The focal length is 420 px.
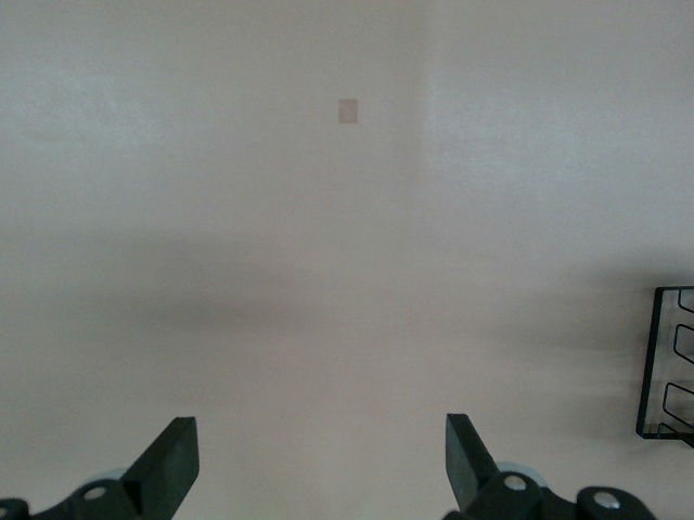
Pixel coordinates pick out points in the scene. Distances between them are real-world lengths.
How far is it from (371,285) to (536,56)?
35.6 centimetres

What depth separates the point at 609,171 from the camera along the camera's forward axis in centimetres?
54.5

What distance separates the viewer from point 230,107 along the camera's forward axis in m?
0.528

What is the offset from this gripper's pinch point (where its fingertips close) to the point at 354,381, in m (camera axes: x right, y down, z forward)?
(0.016, 0.104, 0.433)

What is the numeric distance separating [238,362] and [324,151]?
31.4 centimetres

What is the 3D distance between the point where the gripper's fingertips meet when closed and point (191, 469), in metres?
0.050

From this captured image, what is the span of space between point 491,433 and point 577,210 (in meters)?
0.339

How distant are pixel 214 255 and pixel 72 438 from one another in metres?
0.354

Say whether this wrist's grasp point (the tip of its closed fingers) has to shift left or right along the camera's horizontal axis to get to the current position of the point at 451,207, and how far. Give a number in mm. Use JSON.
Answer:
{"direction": "right", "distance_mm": 144}

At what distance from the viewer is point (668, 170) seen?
0.545 meters

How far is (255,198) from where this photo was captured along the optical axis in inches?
21.62

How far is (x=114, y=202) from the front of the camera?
0.549m

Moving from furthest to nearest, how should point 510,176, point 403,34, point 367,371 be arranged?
point 367,371 > point 510,176 > point 403,34

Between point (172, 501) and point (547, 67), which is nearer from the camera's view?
point (172, 501)

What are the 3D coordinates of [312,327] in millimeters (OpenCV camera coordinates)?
(-52, 87, 582)

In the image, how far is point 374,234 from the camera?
1.833 ft

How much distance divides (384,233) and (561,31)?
330mm

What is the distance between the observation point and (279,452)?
617mm

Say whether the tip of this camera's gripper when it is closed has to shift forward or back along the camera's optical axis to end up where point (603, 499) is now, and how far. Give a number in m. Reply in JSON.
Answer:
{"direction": "back", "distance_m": 0.070}

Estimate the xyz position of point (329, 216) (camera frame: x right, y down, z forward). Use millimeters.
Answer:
(-28, -64, 554)

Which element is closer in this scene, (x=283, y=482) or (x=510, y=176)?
(x=510, y=176)

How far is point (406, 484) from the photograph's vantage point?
24.74 inches

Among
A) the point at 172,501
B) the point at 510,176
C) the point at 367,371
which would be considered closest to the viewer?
the point at 172,501

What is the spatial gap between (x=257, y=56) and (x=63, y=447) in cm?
61.9

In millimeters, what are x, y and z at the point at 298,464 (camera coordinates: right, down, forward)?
(-77, 296, 621)

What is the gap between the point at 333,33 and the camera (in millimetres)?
512

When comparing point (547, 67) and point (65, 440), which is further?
point (65, 440)
